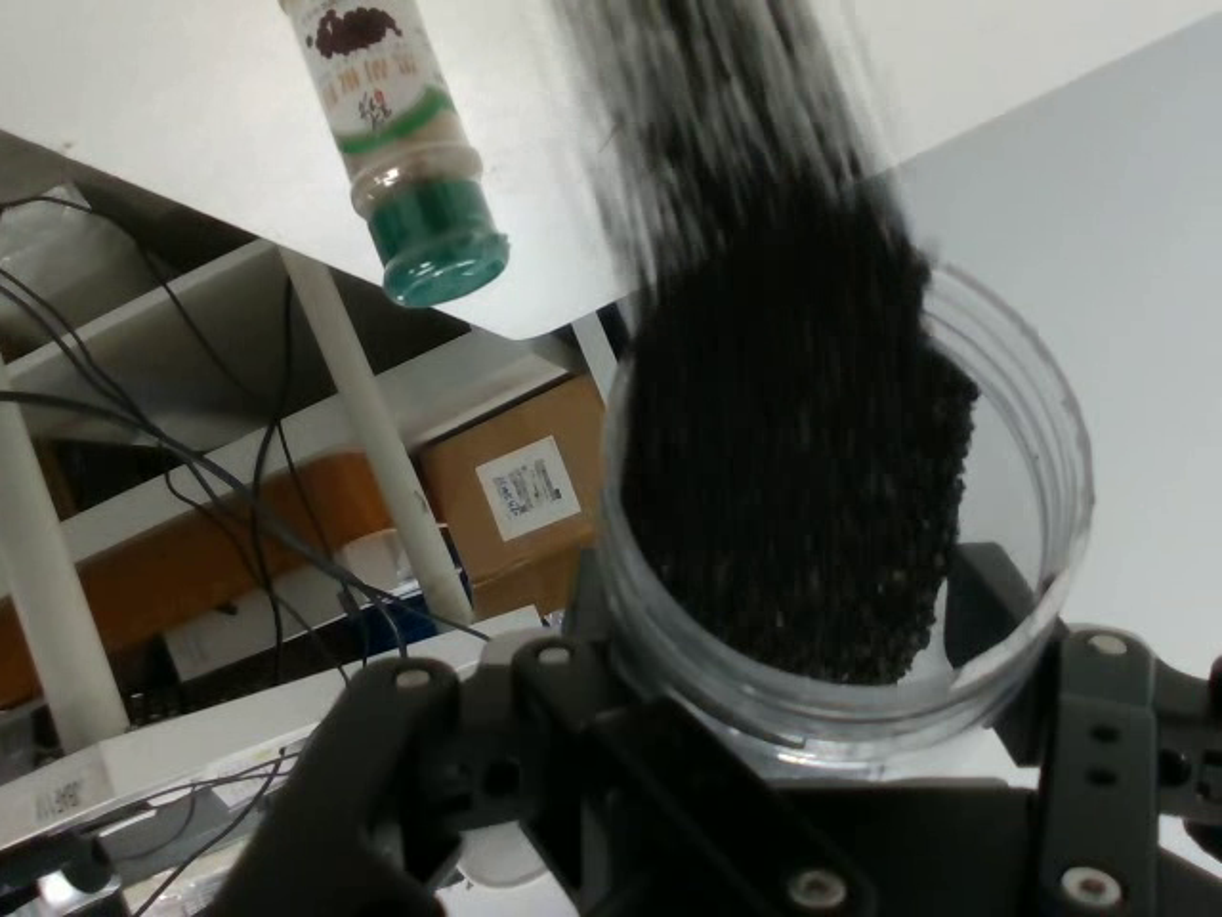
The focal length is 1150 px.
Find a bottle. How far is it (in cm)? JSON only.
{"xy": [413, 163], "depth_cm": 31.5}
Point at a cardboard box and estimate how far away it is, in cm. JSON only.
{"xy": [516, 482], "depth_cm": 133.4}
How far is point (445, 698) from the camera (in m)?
0.14
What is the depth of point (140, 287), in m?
1.44
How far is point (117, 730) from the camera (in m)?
0.71
